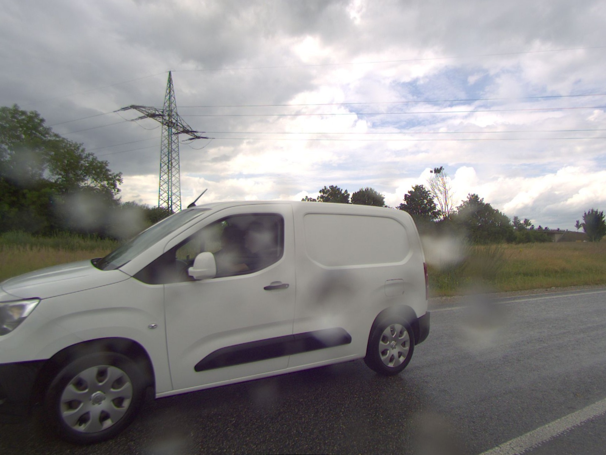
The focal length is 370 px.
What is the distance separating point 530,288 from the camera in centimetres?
1081

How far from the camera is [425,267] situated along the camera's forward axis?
4.22 meters

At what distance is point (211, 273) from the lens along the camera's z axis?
9.94ft

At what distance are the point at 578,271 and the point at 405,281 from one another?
16.7 metres

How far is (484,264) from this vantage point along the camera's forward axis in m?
14.5

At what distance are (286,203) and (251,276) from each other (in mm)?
1060

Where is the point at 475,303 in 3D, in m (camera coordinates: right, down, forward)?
(3.69, 1.56, 7.98)

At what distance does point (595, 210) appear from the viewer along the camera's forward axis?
56.6m

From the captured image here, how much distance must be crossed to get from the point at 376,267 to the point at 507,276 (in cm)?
1217

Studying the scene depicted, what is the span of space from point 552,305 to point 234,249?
781 cm

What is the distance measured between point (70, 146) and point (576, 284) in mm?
45943

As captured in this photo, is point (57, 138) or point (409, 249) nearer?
point (409, 249)

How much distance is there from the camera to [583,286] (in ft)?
36.0

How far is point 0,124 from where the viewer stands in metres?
35.2

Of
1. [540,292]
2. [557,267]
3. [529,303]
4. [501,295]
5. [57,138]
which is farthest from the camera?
[57,138]

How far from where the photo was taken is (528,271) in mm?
15970

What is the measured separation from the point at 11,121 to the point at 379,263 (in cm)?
4413

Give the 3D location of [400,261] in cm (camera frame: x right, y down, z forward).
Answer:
(107, 35, 407)

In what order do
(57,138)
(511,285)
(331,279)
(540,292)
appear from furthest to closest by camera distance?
(57,138), (511,285), (540,292), (331,279)

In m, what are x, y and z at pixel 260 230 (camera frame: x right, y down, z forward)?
(-0.38, 0.02, 3.29)

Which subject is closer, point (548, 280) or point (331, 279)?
point (331, 279)

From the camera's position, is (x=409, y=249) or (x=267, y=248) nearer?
(x=267, y=248)

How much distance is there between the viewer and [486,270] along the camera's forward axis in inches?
578
